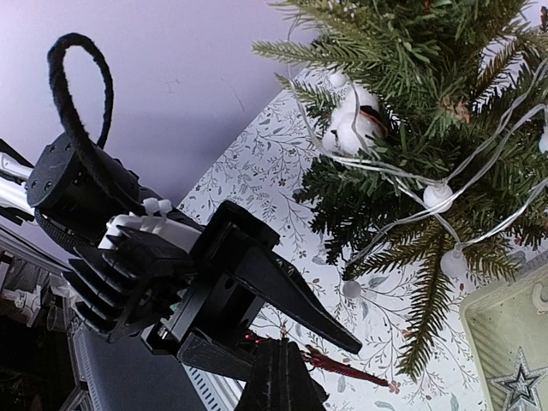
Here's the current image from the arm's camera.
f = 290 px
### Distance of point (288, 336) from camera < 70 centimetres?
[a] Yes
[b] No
a

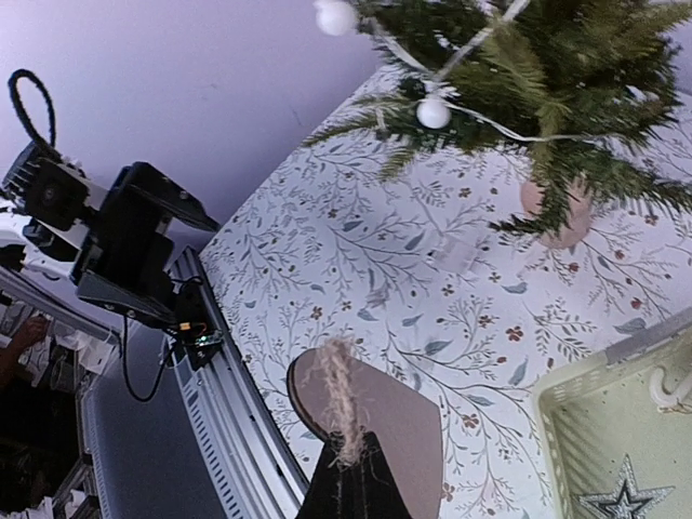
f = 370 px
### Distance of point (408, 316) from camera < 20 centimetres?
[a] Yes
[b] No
b

